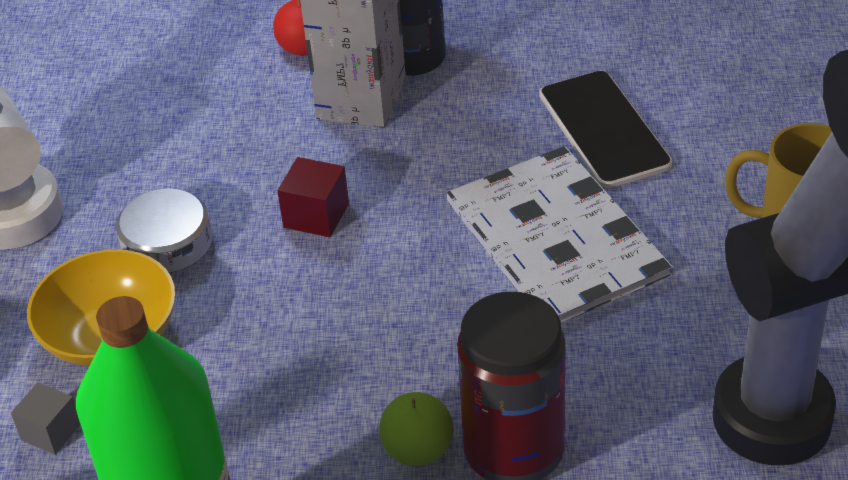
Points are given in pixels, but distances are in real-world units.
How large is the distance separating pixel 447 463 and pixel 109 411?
0.356 metres

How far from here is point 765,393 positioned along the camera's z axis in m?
1.258

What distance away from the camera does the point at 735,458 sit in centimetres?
129.6

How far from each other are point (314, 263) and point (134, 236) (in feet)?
0.542

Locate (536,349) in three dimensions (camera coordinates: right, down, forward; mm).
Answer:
(83, 81, 1192)

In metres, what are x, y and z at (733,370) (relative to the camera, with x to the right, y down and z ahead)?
(0.252, 0.106, 1.316)

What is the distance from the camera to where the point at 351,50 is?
1.547 m

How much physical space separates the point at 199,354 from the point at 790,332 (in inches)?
20.18

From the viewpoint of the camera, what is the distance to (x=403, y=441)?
1.274 metres

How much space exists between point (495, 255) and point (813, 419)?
0.330 meters

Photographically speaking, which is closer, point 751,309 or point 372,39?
point 751,309

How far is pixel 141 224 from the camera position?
147.8 cm

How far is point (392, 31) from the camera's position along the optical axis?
1.584m

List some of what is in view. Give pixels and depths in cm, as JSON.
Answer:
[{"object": "phone", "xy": [605, 129], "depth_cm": 157.6}, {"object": "bowl", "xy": [83, 293], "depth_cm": 145.0}]

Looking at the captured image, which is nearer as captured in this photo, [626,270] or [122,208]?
[626,270]

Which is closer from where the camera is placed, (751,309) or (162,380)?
(162,380)

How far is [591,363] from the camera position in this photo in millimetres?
1376

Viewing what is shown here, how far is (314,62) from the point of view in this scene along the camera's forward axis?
1.570m
